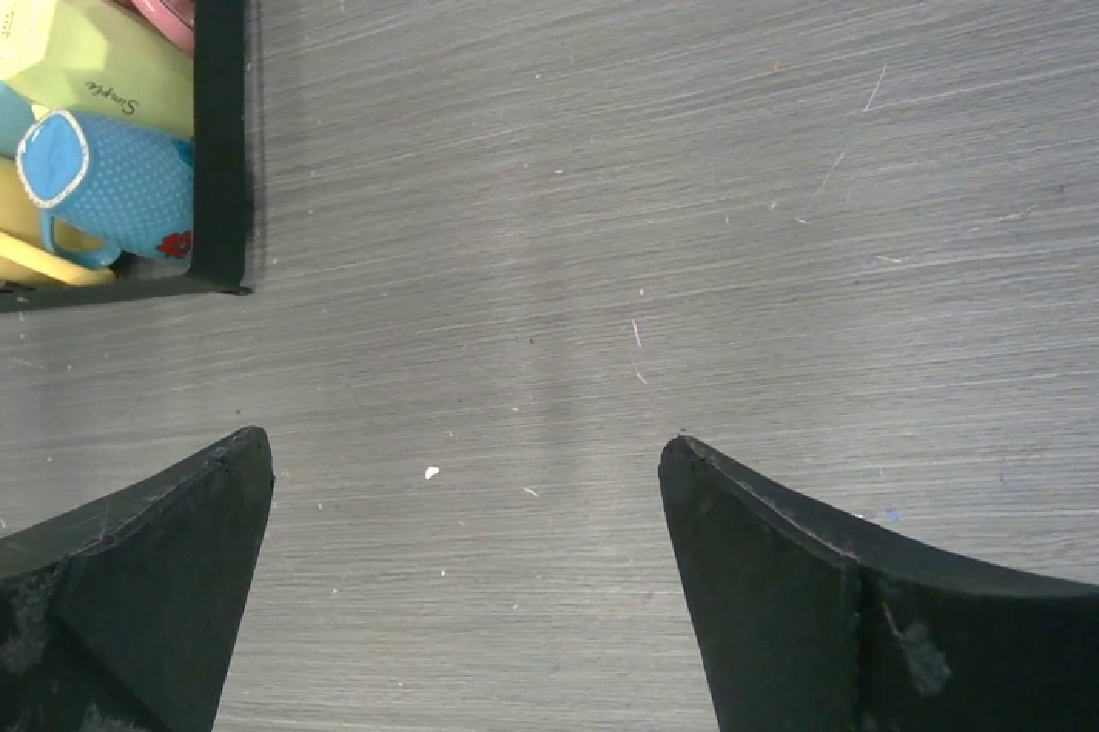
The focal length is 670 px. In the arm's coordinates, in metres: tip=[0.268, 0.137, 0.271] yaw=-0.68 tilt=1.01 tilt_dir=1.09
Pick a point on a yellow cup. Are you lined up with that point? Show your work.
Yellow cup: at (70, 50)
Where the gripper would land if lowered vertically: (602, 444)
Offset right in the image: about -0.271 m
Offset up in the image: about 0.219 m
Image right, in the arm's axes = (cos(yaw), sin(yaw)) = (cos(-0.68), sin(-0.68)) = (0.778, -0.629)
Image up, in the arm's axes = (-sin(yaw), cos(yaw)) = (0.629, 0.778)
Move = offset right * image right + offset up * image up = -0.271 * (0.778, -0.629) + 0.219 * (0.629, 0.778) = (-0.073, 0.341) m
New position = tip + move = (0.268, 0.137) + (-0.073, 0.341) = (0.195, 0.478) m
Length of the move = sqrt((-0.073)^2 + 0.341^2) = 0.349 m
Lined up (within 0.02 m)? 0.349 >= 0.02, so no
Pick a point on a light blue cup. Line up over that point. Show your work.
Light blue cup: at (107, 170)
Where the gripper would land if lowered vertically: (602, 444)
Offset right in the image: about -0.249 m
Offset up in the image: about 0.150 m
Image right, in the arm's axes = (cos(yaw), sin(yaw)) = (cos(-0.68), sin(-0.68)) = (0.778, -0.629)
Image up, in the arm's axes = (-sin(yaw), cos(yaw)) = (0.629, 0.778)
Move = offset right * image right + offset up * image up = -0.249 * (0.778, -0.629) + 0.150 * (0.629, 0.778) = (-0.099, 0.273) m
New position = tip + move = (0.268, 0.137) + (-0.099, 0.273) = (0.169, 0.410) m
Length of the move = sqrt((-0.099)^2 + 0.273^2) = 0.290 m
Lined up before moving (within 0.02 m)? 0.290 >= 0.02, so no
